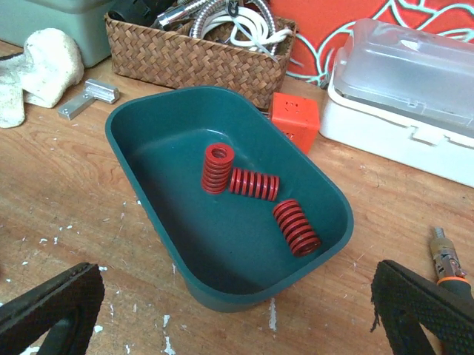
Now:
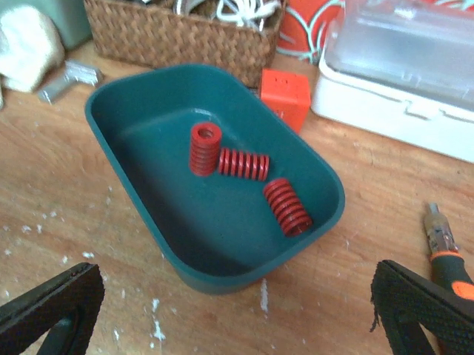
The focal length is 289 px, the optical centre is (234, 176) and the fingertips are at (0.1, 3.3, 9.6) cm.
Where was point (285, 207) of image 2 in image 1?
[293, 227]
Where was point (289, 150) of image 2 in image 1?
[298, 171]
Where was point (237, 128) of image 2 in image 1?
[248, 148]
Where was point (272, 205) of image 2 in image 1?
[281, 224]
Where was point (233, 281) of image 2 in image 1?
[243, 299]
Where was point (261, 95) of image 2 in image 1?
[272, 118]
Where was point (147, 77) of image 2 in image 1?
[163, 97]
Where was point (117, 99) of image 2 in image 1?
[134, 117]
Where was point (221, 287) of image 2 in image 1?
[230, 304]
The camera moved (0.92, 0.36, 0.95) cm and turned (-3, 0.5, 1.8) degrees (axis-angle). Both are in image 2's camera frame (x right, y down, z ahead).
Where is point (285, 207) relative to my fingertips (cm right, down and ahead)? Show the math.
Same point in image 1: (293, 227)
Lens distortion: small
With the camera's turn undone = (293, 227) rotated by (3, -0.5, -1.8) degrees = (291, 210)
Parallax in x = 291 - 285 = 6 px, too small to triangulate
Estimated depth ≈ 27.3 cm
Right of the camera = (x - centre x) * depth / focal length = (285 - 234) * 27.3 / 289 = 4.8 cm
Down from the camera = (y - centre y) * depth / focal length = (207 - 176) * 27.3 / 289 = 2.9 cm
Offset = (right, down, depth) - fingertips = (4.8, 2.9, 27.3) - (0.1, 3.3, 9.6) = (4.7, -0.4, 17.7) cm
Is that point where the fingertips would close? no
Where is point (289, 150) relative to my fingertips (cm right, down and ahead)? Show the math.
Same point in image 1: (298, 171)
Lens distortion: small
With the camera's turn undone = (298, 171) rotated by (3, -0.5, -1.8) degrees = (295, 154)
Parallax in x = 295 - 289 = 6 px, too small to triangulate
Estimated depth ≈ 29.1 cm
Right of the camera = (x - centre x) * depth / focal length = (289 - 234) * 29.1 / 289 = 5.5 cm
Down from the camera = (y - centre y) * depth / focal length = (150 - 176) * 29.1 / 289 = -2.6 cm
Offset = (right, down, depth) - fingertips = (5.5, -2.6, 29.1) - (0.1, 3.3, 9.6) = (5.4, -5.9, 19.5) cm
Is that point where the fingertips would close? no
